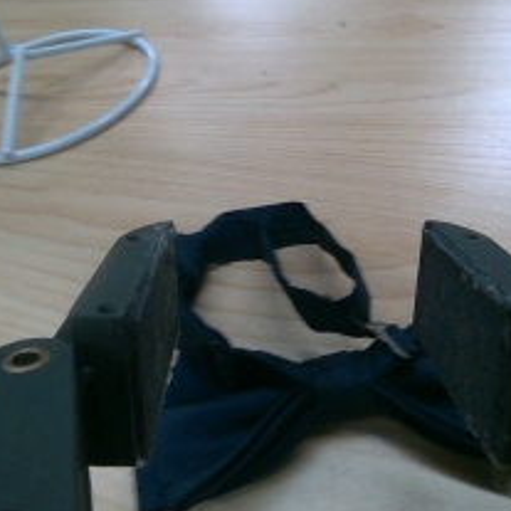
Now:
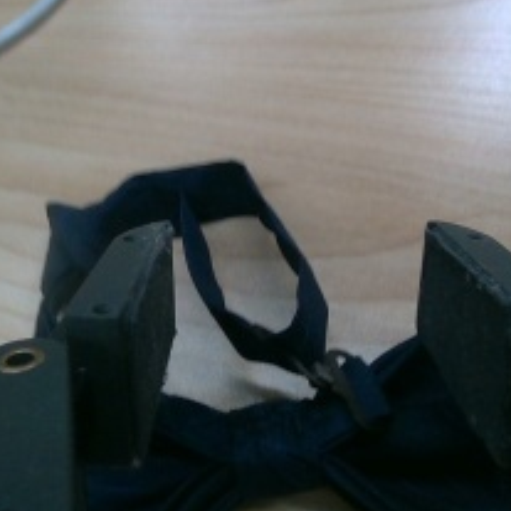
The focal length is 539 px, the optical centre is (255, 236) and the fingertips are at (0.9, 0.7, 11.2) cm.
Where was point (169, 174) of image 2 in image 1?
[249, 211]
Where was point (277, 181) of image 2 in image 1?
[325, 220]
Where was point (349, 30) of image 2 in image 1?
[371, 114]
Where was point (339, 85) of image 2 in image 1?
[367, 153]
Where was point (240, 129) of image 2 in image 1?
[294, 185]
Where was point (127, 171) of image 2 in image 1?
[212, 215]
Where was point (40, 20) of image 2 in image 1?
[131, 109]
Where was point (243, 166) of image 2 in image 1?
[303, 205]
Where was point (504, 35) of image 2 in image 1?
[489, 117]
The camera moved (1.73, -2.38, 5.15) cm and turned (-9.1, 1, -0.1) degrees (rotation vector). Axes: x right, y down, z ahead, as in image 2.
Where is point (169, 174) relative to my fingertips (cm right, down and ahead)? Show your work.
Match in image 1: (249, 211)
Lens distortion: small
Corrected for the turn = (249, 211) rotated by (9.1, -1, 0.1) degrees = (239, 124)
Shift in x = 239 - 169 = 70 px
Pixels from centre = 239 - 255 = -16 px
Depth = (focal length * move right - pixels from centre * move ahead) / shift = (539 * 1.73 - (-16) * 5.15) / 70 = (932.47 - (-82.4)) / 70 = 1014.87 / 70 = 14.5 cm
Right of the camera = (x - centre x) * depth / focal length = (169 - 255) * 14.5 / 539 = -2.3 cm
Down from the camera = (y - centre y) * depth / focal length = (174 - 236) * 14.5 / 539 = -1.7 cm
Offset = (right, down, depth) - fingertips = (-2.3, -1.7, 14.5) - (0.9, 0.7, 11.2) = (-3.2, -2.4, 3.3) cm
Would closing now pinch that exact spot? no
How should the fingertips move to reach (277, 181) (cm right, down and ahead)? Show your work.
Match in image 1: (325, 220)
Lens distortion: small
Corrected for the turn = (325, 220) rotated by (9.1, -1, 0.1) degrees = (317, 133)
Shift in y = 133 - 181 = -48 px
Pixels from centre = 133 - 236 = -103 px
Depth = (focal length * move down - pixels from centre * move ahead) / shift = (539 * (-2.38) - (-103) * 5.15) / (-48) = (-1282.82 - (-530.45)) / (-48) = -752.37 / (-48) = 15.7 cm
Right of the camera = (x - centre x) * depth / focal length = (277 - 255) * 15.7 / 539 = 0.6 cm
Down from the camera = (y - centre y) * depth / focal length = (181 - 236) * 15.7 / 539 = -1.6 cm
Offset = (right, down, depth) - fingertips = (0.6, -1.6, 15.7) - (0.9, 0.7, 11.2) = (-0.3, -2.3, 4.5) cm
Would closing now pinch that exact spot? no
